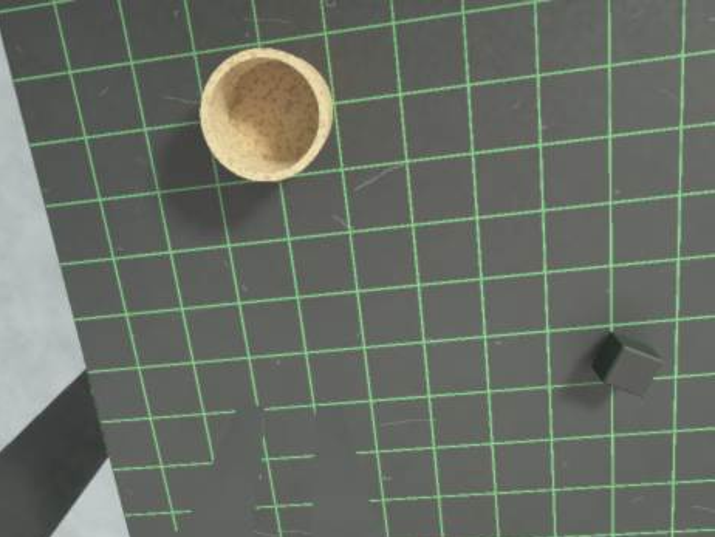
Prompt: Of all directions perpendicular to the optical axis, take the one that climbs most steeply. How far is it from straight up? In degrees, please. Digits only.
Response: 74

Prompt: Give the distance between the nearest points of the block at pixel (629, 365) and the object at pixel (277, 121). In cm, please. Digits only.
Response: 17.5

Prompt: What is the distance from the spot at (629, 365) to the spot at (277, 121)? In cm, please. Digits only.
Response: 20.9

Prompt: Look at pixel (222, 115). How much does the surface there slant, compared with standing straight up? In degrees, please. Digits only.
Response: 2

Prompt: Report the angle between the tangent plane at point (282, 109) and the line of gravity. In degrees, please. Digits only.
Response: 90

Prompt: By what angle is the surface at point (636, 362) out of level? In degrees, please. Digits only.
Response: 1

